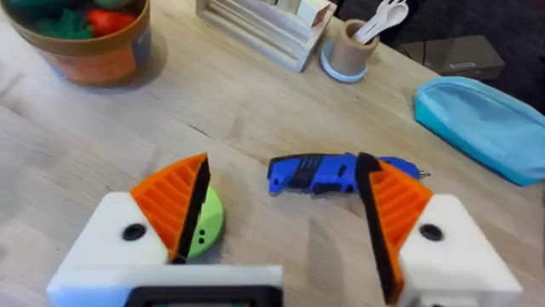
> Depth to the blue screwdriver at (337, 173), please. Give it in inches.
It's roughly 15.0 inches from the lens.
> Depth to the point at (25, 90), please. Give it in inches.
It's roughly 14.5 inches from the lens.
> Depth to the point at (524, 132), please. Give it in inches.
It's roughly 17.0 inches from the lens.
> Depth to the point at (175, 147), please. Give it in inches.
It's roughly 15.1 inches from the lens.
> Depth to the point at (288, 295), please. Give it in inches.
It's roughly 13.6 inches from the lens.
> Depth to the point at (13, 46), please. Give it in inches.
It's roughly 15.2 inches from the lens.
